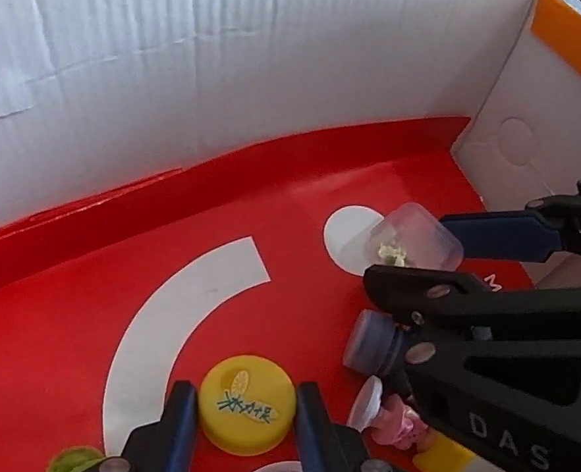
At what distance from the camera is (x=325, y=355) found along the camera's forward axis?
0.447 ft

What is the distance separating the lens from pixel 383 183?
0.186 metres

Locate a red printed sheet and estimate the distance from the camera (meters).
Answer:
(33,334), 0.120 meters

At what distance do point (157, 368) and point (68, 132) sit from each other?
8.3 centimetres

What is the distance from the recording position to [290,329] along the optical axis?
139 mm

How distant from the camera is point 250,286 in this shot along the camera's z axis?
0.146m

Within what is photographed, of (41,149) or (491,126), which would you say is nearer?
(41,149)

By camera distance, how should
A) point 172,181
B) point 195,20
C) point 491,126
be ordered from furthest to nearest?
point 491,126, point 172,181, point 195,20

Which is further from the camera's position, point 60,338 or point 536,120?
point 536,120

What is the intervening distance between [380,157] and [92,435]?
0.169m

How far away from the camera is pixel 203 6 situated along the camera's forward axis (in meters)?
0.101

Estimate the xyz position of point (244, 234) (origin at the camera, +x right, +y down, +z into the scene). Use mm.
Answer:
(-18, -1, 158)

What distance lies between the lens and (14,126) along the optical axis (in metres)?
0.099

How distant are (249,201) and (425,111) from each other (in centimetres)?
9.4

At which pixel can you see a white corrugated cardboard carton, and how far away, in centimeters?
(178, 33), 10.4 centimeters

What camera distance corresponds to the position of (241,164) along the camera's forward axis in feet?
0.506

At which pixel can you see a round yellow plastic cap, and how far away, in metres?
(244, 414), 0.110 metres

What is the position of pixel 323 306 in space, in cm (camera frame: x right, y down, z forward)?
(1.2, 2.6, 14.7)

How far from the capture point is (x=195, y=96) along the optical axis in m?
0.126

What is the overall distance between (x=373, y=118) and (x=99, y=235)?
12.3cm
